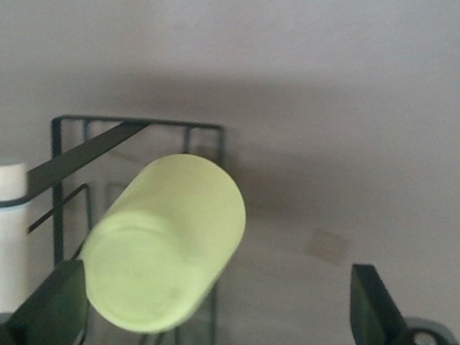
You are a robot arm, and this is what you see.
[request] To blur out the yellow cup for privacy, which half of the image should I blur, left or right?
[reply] Left
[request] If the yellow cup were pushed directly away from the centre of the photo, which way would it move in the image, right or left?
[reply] Left
